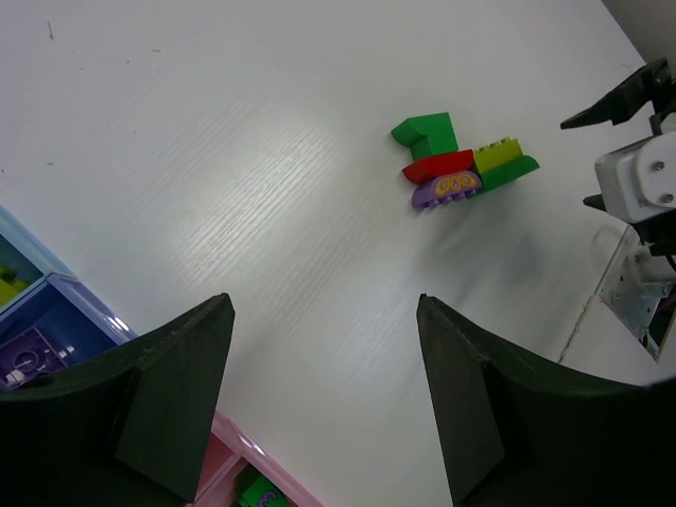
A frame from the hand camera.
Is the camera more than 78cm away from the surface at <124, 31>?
No.
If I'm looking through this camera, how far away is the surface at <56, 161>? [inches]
About 11.5in from the camera.
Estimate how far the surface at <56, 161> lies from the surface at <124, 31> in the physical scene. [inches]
About 4.6in, straight-line.
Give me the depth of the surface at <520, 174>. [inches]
Estimated at 16.5in.
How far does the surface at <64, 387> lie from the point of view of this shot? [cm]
It's 7.0cm away.
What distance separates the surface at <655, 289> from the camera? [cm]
About 50.8cm.
